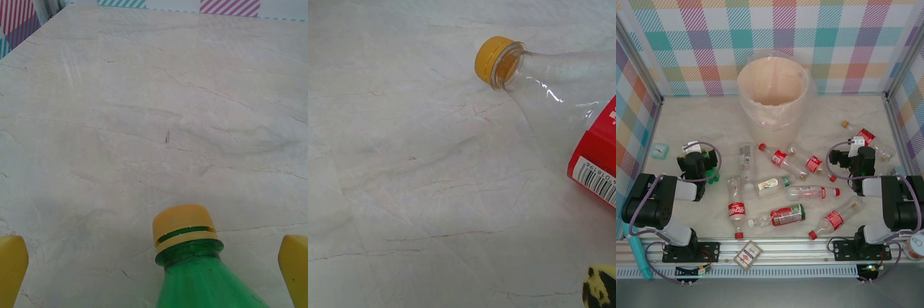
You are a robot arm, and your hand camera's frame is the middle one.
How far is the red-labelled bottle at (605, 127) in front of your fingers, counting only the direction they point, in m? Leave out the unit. 0.056
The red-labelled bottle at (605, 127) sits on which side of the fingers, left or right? right
